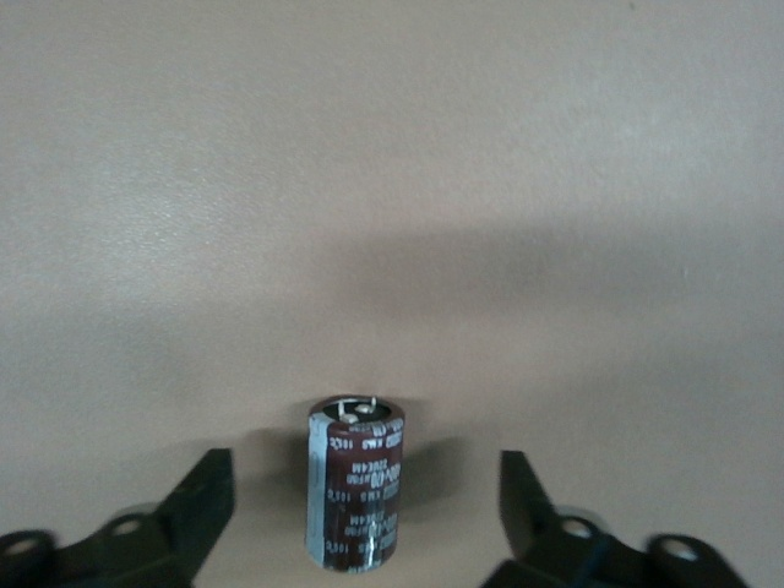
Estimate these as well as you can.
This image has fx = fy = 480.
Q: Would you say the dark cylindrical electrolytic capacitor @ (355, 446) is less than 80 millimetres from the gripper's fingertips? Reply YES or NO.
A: YES
